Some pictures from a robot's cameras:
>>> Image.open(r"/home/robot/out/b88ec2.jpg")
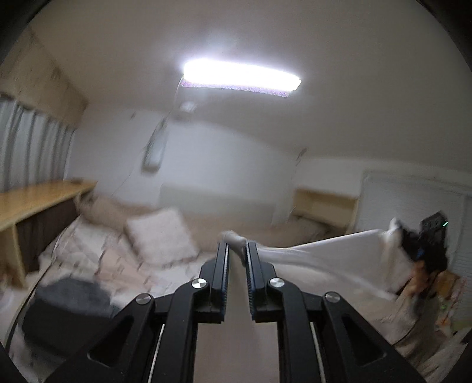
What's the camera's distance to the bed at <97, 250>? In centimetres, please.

65 cm.

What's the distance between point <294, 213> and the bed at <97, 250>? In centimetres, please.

190 cm.

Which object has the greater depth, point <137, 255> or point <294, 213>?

Point <294, 213>.

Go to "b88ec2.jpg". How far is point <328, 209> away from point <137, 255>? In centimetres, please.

186 cm.

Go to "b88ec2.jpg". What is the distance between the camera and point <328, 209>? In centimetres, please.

183 cm.

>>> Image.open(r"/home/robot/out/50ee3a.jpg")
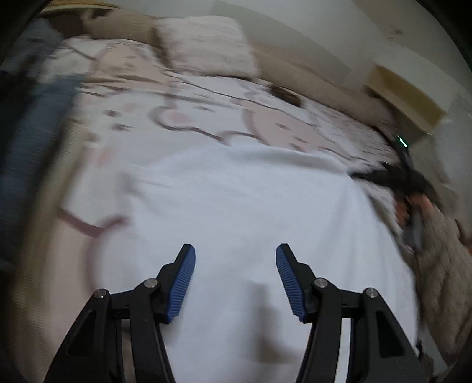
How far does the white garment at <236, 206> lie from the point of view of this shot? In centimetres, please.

20 cm.

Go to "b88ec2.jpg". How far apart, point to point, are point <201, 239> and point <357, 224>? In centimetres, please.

129 cm.

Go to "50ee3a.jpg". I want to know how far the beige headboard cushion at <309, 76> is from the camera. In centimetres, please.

79 cm.

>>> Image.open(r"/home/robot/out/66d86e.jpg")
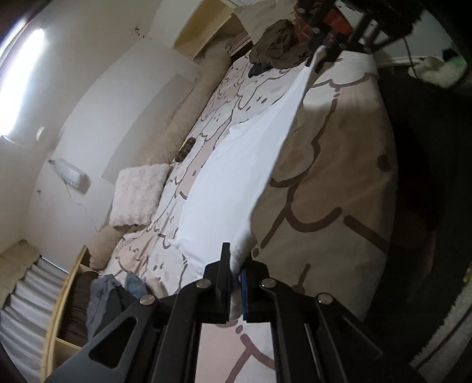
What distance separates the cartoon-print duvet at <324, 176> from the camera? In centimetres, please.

21 cm.

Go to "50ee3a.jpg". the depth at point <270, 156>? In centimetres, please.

29 cm.

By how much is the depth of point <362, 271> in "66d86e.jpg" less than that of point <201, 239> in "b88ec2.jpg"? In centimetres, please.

110 cm.

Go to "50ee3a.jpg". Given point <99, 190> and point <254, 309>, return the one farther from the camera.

Point <99, 190>.

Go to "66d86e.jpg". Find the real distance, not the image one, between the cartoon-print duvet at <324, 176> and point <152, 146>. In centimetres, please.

122 cm.

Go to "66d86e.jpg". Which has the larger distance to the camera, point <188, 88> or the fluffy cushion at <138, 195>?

Point <188, 88>.

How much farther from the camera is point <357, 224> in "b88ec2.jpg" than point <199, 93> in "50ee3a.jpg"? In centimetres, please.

90 cm.

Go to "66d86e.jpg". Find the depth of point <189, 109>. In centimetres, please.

116 cm.

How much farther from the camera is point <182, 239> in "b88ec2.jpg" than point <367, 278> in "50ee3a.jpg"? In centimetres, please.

89 cm.

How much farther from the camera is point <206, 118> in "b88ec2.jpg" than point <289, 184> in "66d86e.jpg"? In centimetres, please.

109 cm.

